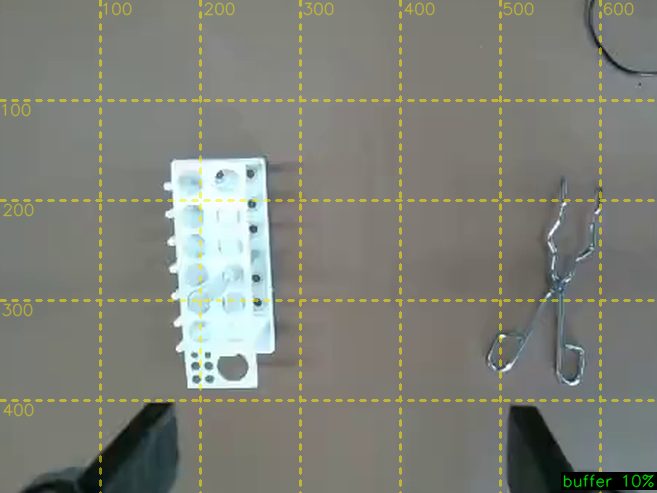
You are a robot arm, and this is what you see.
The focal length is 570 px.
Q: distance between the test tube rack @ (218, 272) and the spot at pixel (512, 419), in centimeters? roughly 44.8cm
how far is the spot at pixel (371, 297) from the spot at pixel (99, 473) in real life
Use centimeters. roughly 53.2cm
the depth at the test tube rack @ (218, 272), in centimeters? roughly 55.1cm
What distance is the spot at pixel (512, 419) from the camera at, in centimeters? roughly 12.8cm
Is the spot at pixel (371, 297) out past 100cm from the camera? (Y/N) N
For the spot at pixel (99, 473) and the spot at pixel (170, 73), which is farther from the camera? the spot at pixel (170, 73)
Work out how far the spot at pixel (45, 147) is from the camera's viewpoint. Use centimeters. roughly 64.0cm
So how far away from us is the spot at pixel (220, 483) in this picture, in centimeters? roughly 70.0cm
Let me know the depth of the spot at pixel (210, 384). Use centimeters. roughly 56.7cm
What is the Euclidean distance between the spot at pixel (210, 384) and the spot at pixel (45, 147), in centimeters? roughly 32.0cm
